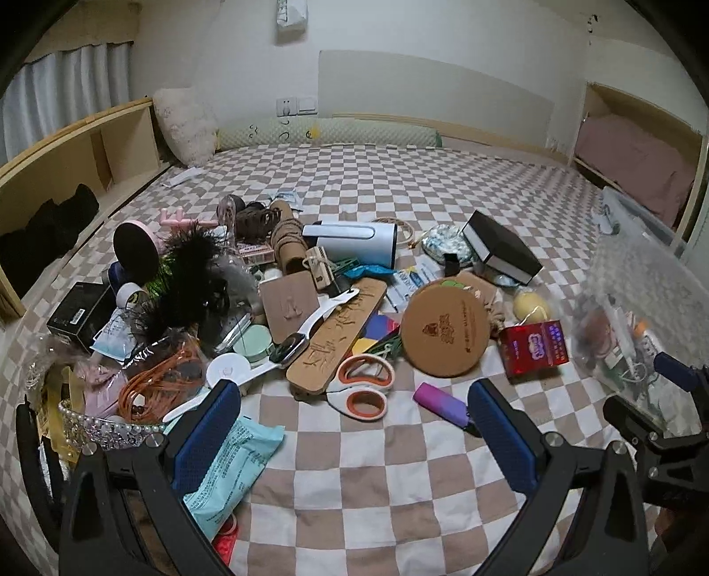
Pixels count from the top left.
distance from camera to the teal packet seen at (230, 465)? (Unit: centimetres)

17.7 cm

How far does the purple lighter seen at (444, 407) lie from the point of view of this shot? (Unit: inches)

9.2 in

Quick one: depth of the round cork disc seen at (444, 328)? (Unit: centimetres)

27.1 cm

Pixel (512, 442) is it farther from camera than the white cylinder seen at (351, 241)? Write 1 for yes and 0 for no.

0

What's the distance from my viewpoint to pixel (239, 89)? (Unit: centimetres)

79.1 cm

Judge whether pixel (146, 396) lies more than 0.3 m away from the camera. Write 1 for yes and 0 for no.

0

